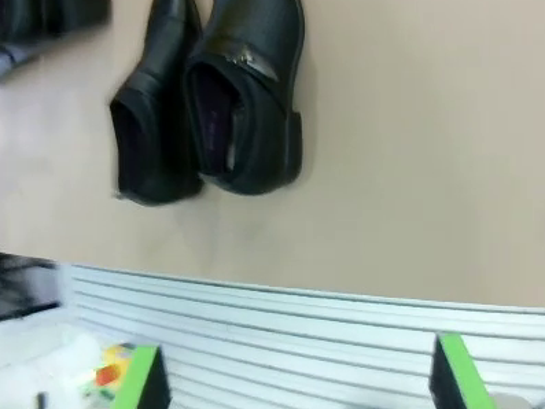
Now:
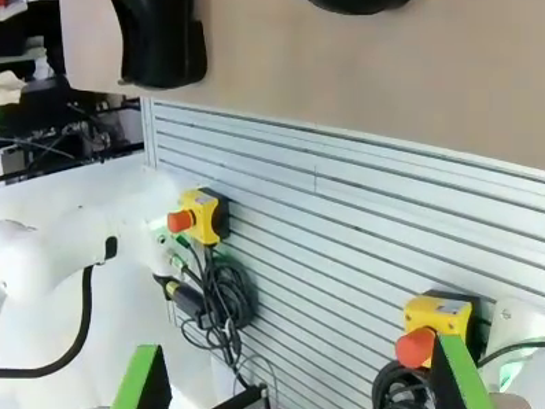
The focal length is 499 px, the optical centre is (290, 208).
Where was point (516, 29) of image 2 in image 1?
[382, 192]
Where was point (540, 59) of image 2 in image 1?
[402, 213]
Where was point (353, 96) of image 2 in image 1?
[257, 257]
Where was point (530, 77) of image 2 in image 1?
[396, 228]
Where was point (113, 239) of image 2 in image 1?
[43, 394]
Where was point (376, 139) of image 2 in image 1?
[279, 288]
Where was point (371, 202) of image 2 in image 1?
[280, 343]
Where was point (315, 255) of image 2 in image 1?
[234, 396]
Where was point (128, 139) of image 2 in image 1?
[37, 296]
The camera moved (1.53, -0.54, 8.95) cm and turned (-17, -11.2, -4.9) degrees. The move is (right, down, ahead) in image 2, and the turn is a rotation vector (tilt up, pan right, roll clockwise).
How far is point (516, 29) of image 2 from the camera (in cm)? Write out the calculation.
In image 1: (382, 192)
Lens distortion: too large to triangulate
Depth ≈ 30.3 cm
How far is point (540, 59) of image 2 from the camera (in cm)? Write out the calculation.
In image 1: (402, 213)
Lens distortion: too large to triangulate
Depth ≈ 29.8 cm
